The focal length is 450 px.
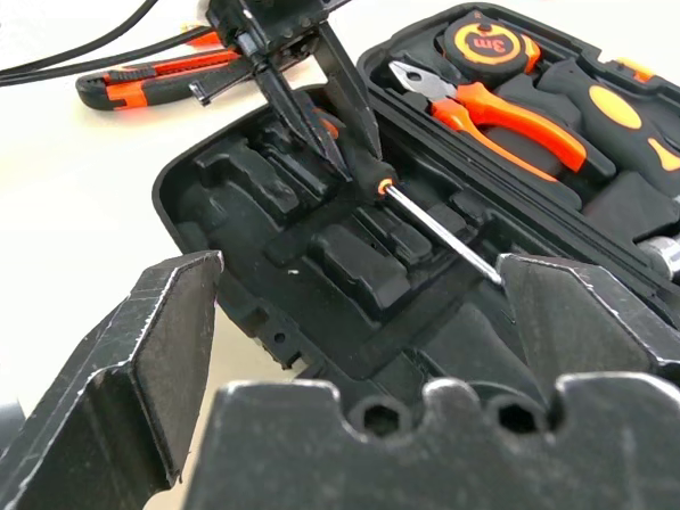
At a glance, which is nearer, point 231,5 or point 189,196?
point 231,5

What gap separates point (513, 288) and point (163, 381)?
0.07 m

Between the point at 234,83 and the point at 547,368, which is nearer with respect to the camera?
the point at 547,368

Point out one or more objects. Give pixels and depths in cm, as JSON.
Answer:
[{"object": "tape measure", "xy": [488, 41], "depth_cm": 30.7}, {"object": "utility knife", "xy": [145, 83], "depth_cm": 30.4}]

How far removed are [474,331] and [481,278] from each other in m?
0.03

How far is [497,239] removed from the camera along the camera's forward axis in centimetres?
23.3

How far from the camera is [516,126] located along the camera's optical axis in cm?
26.7

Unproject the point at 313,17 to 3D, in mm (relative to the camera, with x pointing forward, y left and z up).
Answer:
(209, 12, 112)

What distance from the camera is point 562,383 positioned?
0.05 meters

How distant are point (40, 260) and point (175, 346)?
0.22m

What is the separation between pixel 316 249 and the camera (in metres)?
0.22

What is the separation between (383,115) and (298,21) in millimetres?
76

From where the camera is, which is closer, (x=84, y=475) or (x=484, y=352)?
(x=84, y=475)

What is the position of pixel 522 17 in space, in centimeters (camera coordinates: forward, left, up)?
(32.0, -13.0, 16.9)

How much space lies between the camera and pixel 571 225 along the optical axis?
218 millimetres

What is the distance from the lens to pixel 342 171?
24.5cm

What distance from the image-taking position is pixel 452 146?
0.25 meters

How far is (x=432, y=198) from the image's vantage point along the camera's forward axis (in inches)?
9.77
